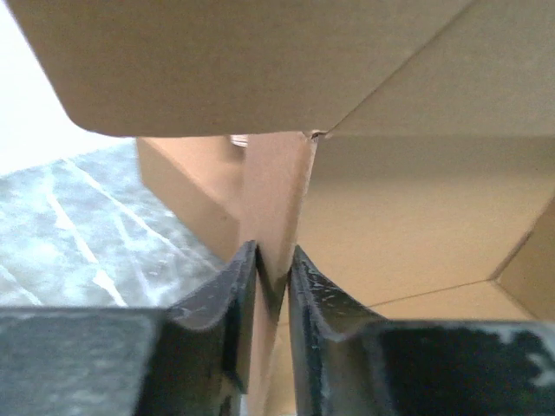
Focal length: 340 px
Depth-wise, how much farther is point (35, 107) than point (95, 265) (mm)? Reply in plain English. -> Behind point (95, 265), at a greater camera distance, sits point (35, 107), by 66 millimetres.
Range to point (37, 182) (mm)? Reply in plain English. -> The camera depth at point (37, 182) is 315 millimetres.
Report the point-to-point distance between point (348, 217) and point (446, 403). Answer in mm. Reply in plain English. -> The vector from point (348, 217) to point (446, 403) has a length of 153 millimetres.
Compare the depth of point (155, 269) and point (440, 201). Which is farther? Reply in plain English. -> Checking point (155, 269) against point (440, 201), the farther from the camera turns out to be point (155, 269).
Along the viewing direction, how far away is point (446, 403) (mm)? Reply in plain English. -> In camera coordinates, point (446, 403) has a depth of 32 millimetres.
